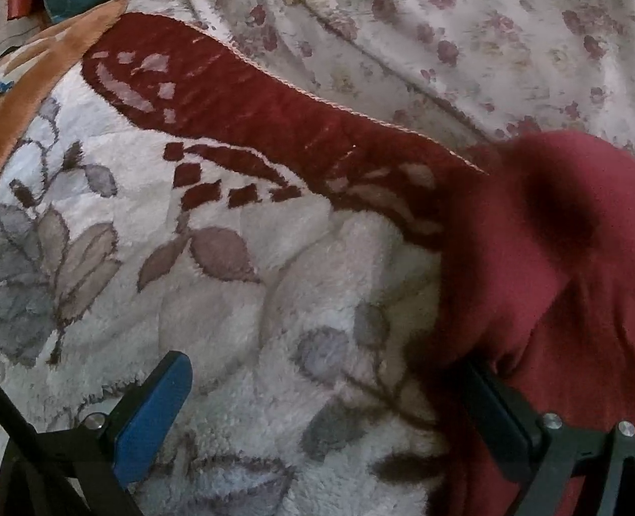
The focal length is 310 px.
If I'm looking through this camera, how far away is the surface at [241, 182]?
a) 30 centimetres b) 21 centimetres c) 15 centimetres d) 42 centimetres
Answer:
b
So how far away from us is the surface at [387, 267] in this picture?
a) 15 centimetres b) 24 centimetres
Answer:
a
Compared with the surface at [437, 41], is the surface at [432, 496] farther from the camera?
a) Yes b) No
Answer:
b
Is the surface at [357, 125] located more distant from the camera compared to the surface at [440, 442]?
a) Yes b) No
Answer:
a
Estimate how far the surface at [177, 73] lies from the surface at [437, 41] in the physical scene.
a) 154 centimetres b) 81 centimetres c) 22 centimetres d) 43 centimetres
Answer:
c
